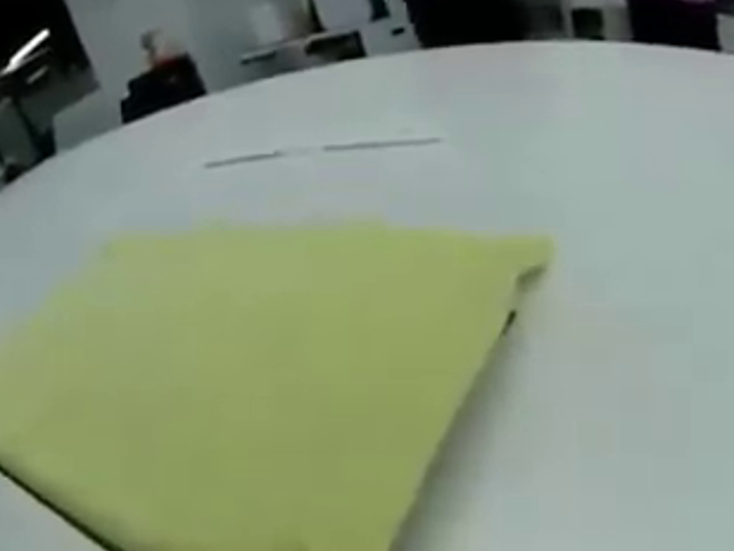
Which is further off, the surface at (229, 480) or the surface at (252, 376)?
The surface at (252, 376).

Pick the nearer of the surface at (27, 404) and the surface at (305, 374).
The surface at (305, 374).

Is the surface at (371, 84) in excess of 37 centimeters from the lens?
Yes.

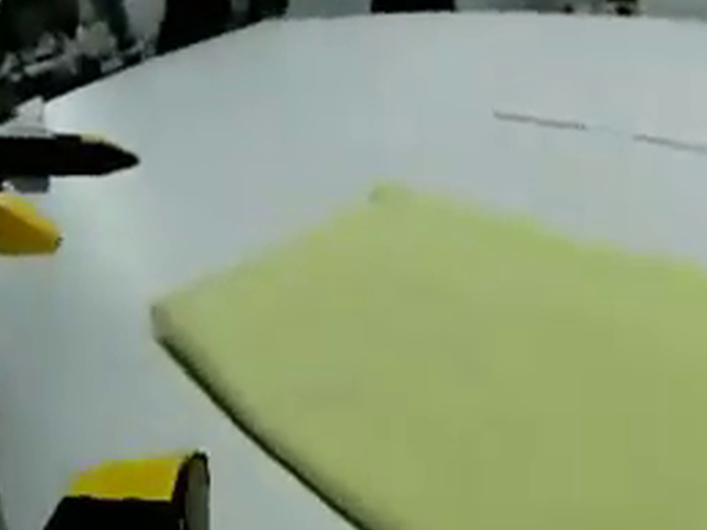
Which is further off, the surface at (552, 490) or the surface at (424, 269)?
The surface at (424, 269).

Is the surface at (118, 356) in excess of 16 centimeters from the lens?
Yes.

